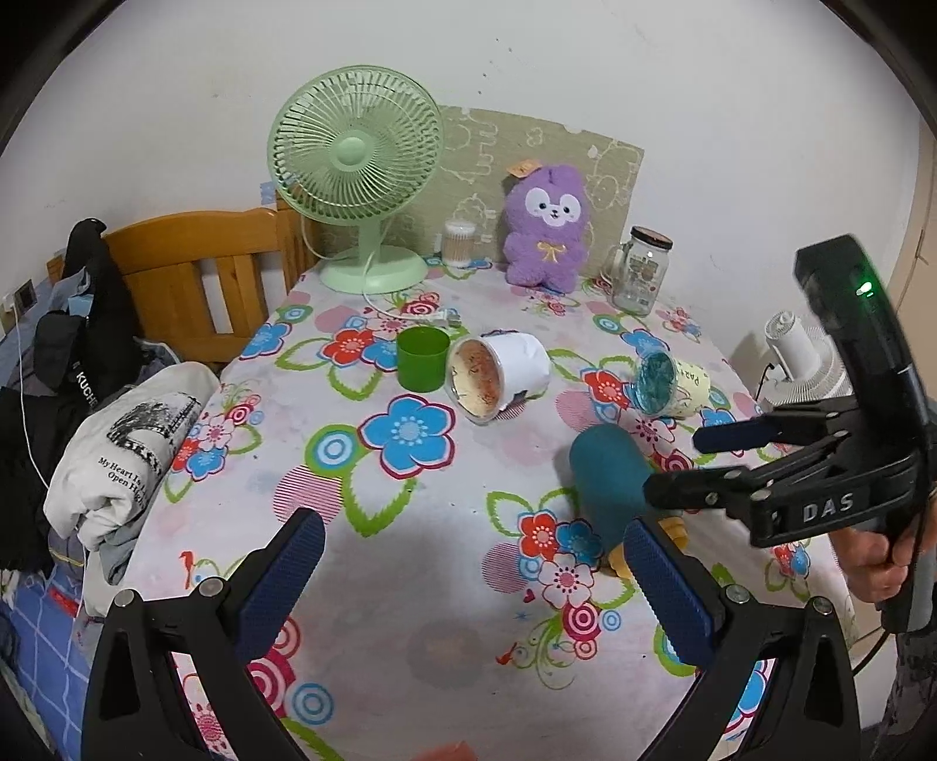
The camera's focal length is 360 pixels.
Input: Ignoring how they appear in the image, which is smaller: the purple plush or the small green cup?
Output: the small green cup
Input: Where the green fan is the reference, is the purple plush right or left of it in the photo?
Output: right
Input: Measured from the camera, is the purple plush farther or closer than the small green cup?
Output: farther
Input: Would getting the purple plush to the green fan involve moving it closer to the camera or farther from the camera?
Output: closer
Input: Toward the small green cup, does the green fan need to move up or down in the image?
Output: down
